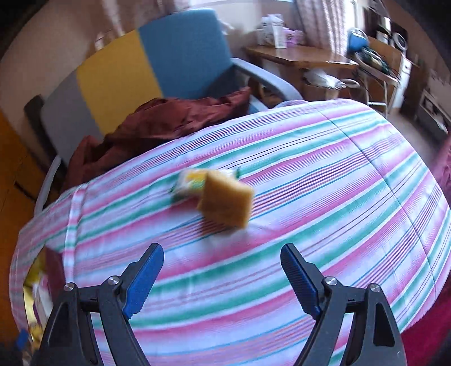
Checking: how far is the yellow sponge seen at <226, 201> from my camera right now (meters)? 0.213 meters
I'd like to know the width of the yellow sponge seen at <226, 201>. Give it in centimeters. 6.4 centimeters
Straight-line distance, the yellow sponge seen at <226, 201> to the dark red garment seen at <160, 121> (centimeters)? 34.9 centimeters
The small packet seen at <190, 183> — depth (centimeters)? 26.8 centimeters
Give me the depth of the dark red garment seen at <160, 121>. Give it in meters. 0.426 meters
